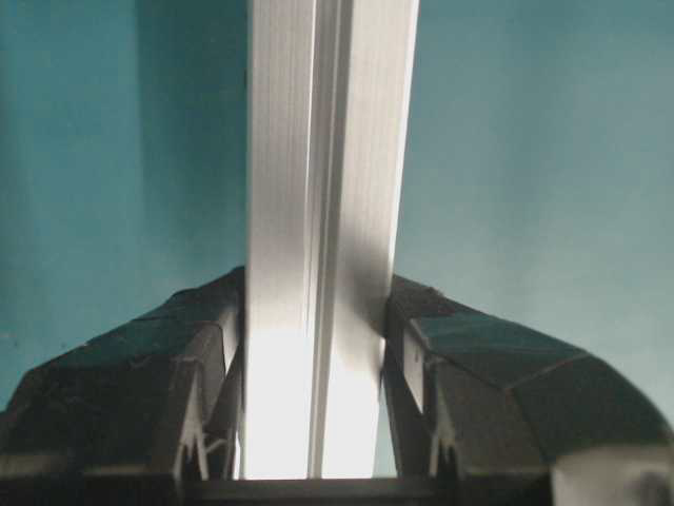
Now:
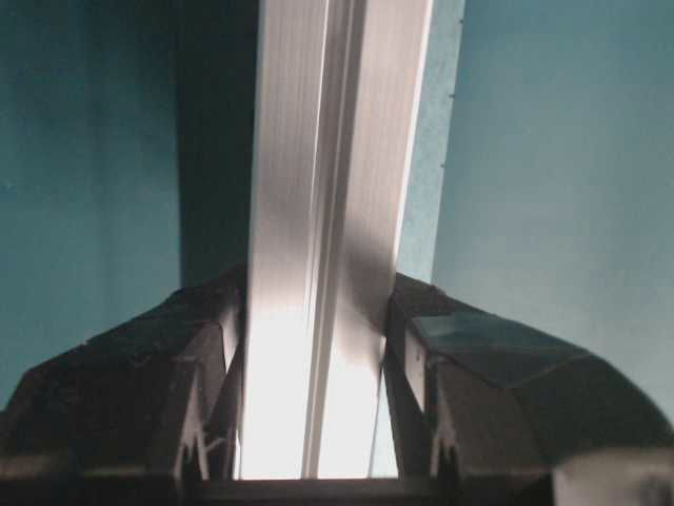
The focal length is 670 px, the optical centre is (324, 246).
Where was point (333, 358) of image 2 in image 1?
moved
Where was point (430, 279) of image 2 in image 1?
hidden
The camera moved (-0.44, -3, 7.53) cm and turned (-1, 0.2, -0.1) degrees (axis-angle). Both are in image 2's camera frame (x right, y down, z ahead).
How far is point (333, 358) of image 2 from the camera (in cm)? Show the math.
Same point in image 1: it moved, so can't triangulate
Depth ≈ 14.0 cm
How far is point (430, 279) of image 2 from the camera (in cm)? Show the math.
Same point in image 1: hidden, so can't triangulate
Depth ≈ 21.4 cm
